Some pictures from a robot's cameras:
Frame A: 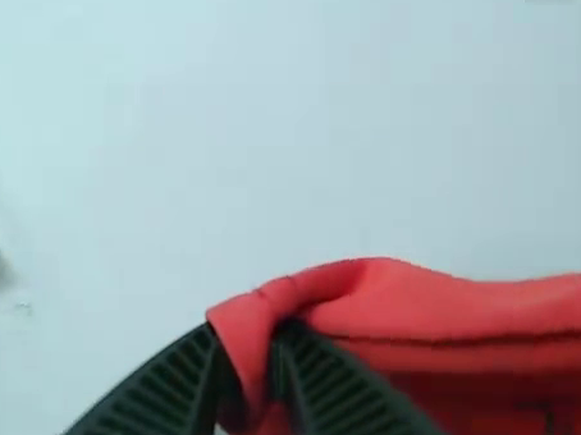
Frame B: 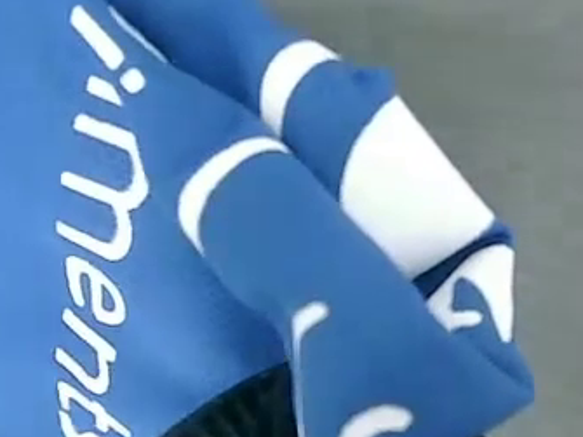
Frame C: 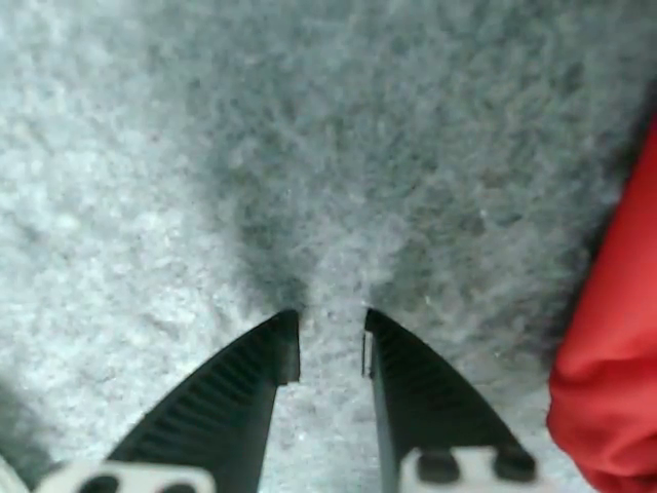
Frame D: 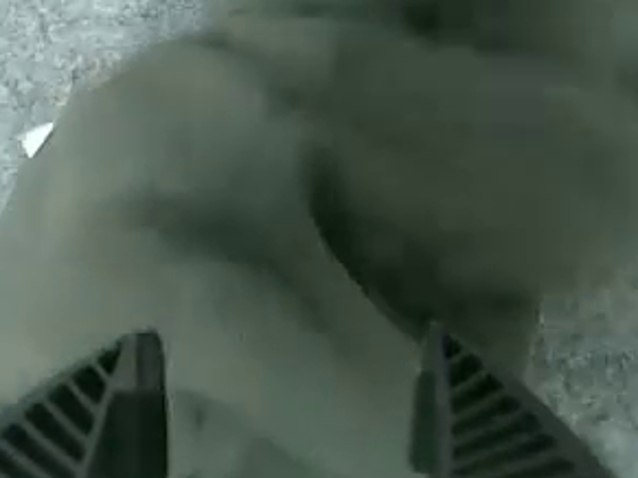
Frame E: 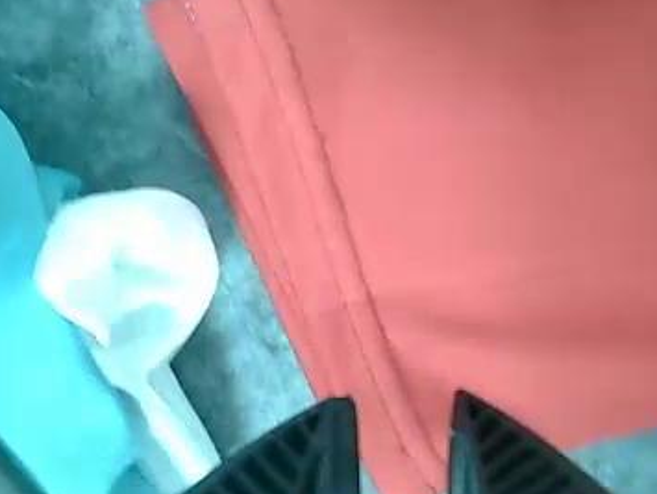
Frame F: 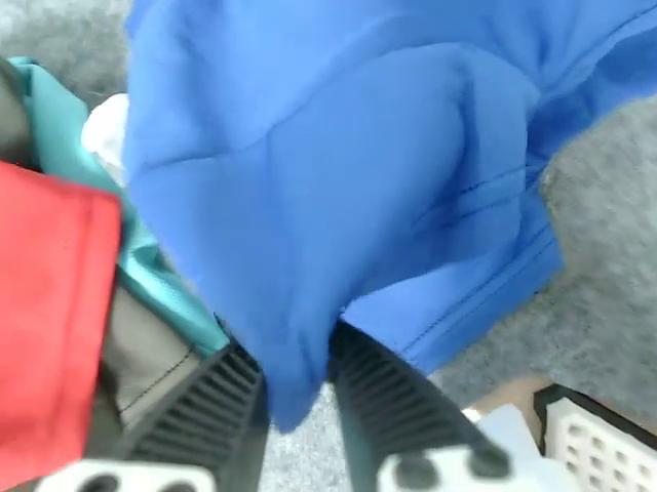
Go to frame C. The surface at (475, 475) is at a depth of 6.9 cm.
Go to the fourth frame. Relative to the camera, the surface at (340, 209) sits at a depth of 21.7 cm.
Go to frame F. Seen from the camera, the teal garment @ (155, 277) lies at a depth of 18.9 cm.
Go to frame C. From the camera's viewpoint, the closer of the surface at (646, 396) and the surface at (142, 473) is the surface at (142, 473).
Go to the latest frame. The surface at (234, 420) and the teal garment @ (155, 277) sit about 11.2 cm from each other.
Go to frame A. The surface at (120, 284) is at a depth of 57.9 cm.
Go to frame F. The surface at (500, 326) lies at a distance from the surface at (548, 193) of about 6.4 cm.
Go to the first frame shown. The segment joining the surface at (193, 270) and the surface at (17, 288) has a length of 18.4 cm.
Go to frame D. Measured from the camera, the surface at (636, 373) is 25.3 cm away.
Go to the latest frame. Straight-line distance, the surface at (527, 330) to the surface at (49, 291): 19.7 cm.
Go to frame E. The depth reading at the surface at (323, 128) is 20.7 cm.
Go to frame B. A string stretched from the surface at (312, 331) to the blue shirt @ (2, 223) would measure 7.9 cm.
